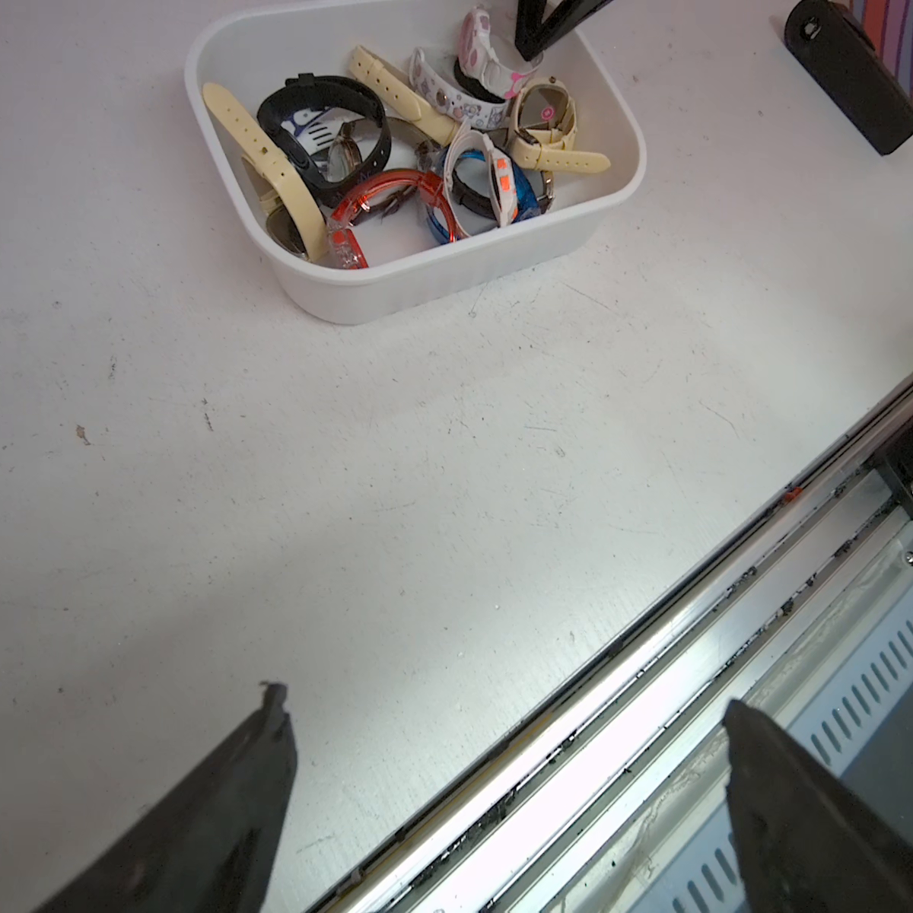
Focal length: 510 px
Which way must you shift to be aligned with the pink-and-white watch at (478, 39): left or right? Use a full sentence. In this image, the pink-and-white watch at (478, 39) sits on the gripper's left.
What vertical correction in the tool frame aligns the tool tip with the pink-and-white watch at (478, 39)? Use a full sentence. Seen from the wrist camera, the pink-and-white watch at (478, 39) sits off the gripper axis vertically, at 6.2 inches up.
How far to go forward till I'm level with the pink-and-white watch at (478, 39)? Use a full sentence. Measured along the approach axis, the fingertips are short of the pink-and-white watch at (478, 39) by 12.9 inches.
